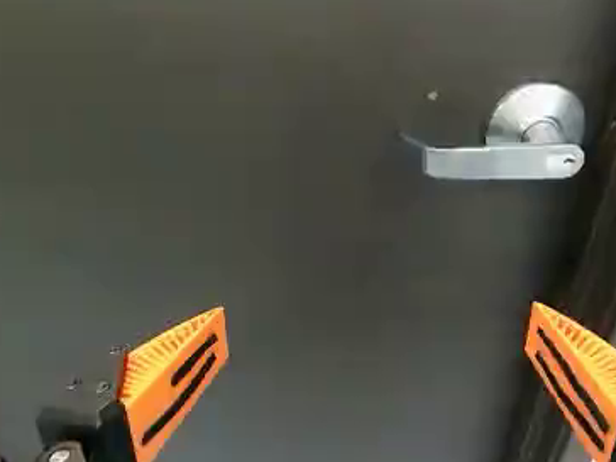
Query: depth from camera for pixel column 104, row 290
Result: 48.5 centimeters
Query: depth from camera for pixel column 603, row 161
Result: 31.7 centimeters
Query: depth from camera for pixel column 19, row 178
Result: 42.6 centimeters
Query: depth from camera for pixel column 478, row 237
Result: 39.0 centimeters
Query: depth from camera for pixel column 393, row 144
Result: 35.6 centimeters
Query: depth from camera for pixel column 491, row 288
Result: 41.8 centimeters
